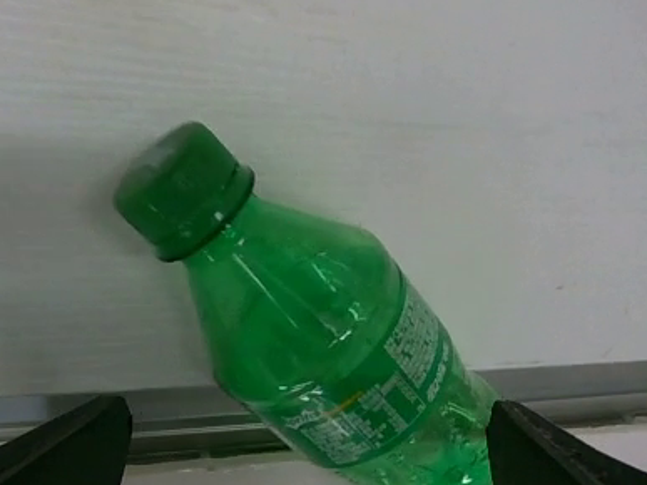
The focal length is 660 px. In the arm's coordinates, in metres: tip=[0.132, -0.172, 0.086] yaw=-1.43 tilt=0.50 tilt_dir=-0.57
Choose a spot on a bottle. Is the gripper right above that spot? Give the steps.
Bottle: pixel (325, 340)
Going straight down, the gripper lands at: (280, 366)
Gap right in the image ≈ 0.012 m
Gap up in the image ≈ 0.006 m
Image right, in the arm's axes = (cos(yaw), sin(yaw)) = (cos(-1.43), sin(-1.43)) = (0.140, -0.990)
Image up, in the arm's axes = (-sin(yaw), cos(yaw)) = (0.990, 0.140)
Move = gap right · image right + gap up · image up = 0.012 · (0.140, -0.990) + 0.006 · (0.990, 0.140) = (0.008, -0.011) m
New position = tip + move = (0.132, -0.172) + (0.008, -0.011) = (0.140, -0.183) m
Distance to move = √(0.008² + (-0.011)²) = 0.014 m
Lined up (within 0.02 m)? 0.014 < 0.02, so yes
